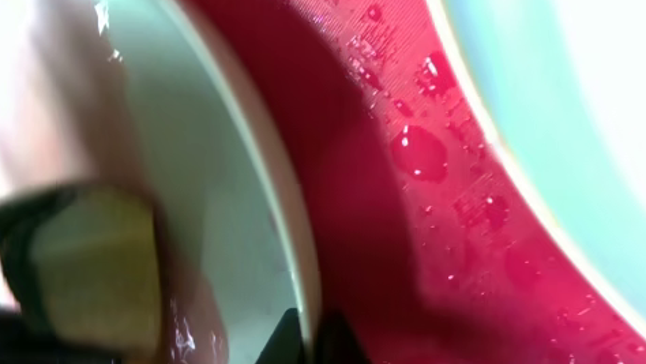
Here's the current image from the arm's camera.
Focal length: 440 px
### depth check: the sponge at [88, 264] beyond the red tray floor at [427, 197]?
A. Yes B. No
A. Yes

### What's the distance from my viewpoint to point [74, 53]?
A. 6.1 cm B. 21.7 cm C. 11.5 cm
C. 11.5 cm

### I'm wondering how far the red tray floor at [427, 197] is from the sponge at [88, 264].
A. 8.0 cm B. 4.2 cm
A. 8.0 cm

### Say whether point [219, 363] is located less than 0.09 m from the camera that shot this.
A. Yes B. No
B. No

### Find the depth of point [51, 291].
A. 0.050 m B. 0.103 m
B. 0.103 m

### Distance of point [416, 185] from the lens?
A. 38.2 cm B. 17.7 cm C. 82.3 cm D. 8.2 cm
D. 8.2 cm

